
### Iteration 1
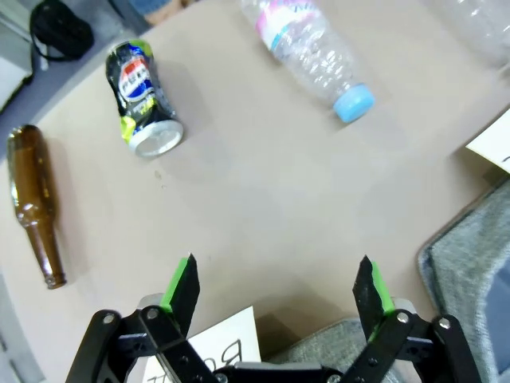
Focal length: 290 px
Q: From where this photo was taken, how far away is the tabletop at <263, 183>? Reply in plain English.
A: 0.256 m or so.
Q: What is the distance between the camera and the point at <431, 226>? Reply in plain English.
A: 0.232 m from the camera.
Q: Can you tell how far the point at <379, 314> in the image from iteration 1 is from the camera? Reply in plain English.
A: It's 0.101 m away.

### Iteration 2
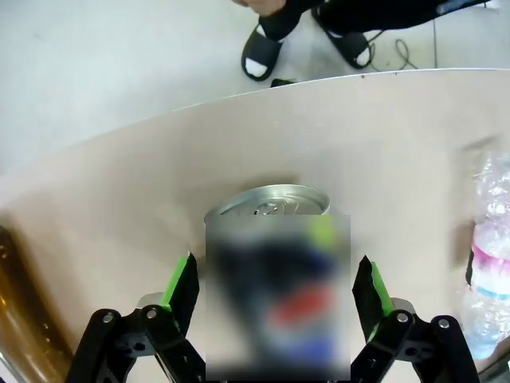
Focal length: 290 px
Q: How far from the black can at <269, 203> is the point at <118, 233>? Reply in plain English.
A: Estimated: 0.081 m.

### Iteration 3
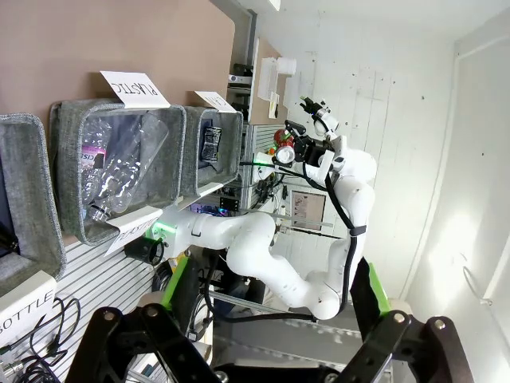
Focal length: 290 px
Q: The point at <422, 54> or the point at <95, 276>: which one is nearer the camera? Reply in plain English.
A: The point at <95, 276> is closer.
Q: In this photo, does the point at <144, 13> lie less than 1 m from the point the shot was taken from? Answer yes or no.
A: Yes.
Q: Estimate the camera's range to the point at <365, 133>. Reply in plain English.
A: Somewhere near 2.650 m.
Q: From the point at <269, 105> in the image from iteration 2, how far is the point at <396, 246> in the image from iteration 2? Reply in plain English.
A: Around 0.113 m.
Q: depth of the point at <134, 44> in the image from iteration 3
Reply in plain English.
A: Its depth is about 0.513 m.
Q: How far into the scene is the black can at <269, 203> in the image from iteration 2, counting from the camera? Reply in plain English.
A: 0.135 m.
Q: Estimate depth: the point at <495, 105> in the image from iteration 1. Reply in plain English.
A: Approximately 0.229 m.
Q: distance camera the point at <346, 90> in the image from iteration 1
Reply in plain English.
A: About 0.222 m from the camera.
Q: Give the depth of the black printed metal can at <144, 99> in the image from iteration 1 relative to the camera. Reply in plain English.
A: That's 0.228 m.
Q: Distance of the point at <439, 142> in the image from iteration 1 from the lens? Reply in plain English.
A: Looks like 0.237 m.
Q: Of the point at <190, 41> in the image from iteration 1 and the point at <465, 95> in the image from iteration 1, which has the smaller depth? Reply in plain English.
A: Going with the point at <465, 95> in the image from iteration 1.
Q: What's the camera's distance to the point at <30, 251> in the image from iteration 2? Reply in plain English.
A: Roughly 0.134 m from the viewpoint.
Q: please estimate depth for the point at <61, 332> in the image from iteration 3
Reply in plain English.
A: Approximately 0.573 m.
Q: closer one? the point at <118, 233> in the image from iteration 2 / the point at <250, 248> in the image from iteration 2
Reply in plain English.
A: It looks like the point at <250, 248> in the image from iteration 2 is nearer.
